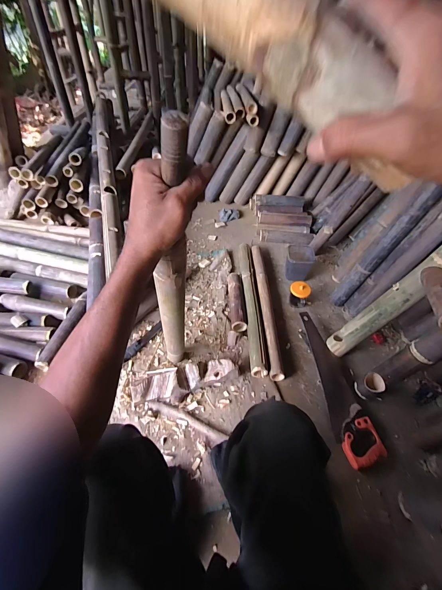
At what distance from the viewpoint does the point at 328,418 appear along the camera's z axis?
32.15 inches

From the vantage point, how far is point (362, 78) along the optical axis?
17.1cm

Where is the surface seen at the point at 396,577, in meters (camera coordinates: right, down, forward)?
(0.381, 0.613, 0.610)

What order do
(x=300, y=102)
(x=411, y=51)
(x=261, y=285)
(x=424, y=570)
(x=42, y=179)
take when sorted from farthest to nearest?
(x=42, y=179) → (x=261, y=285) → (x=424, y=570) → (x=300, y=102) → (x=411, y=51)

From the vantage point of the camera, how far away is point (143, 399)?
2.649 feet

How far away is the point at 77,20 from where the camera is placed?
1952 millimetres

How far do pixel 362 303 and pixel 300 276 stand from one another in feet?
0.88

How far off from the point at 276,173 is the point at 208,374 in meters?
1.14

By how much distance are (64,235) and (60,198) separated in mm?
193

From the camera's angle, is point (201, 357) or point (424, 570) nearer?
point (424, 570)

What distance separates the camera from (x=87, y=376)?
290 millimetres

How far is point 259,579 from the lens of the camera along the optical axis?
373 millimetres

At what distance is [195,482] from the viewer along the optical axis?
0.71 m

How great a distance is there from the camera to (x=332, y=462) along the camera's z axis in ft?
2.43

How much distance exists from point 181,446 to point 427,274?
0.78m

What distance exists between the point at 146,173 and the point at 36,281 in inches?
39.64

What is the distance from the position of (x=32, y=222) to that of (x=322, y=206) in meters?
1.50

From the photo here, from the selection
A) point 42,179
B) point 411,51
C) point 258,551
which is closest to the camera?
point 411,51

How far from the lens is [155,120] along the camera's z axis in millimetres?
2055

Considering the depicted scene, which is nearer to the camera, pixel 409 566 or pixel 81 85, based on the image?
pixel 409 566

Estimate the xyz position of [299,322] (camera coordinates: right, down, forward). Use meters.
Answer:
(0.301, 0.104, 1.072)

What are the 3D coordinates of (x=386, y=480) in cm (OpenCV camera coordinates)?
(43.3, 48.3, 73.4)

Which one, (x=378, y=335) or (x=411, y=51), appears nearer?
(x=411, y=51)
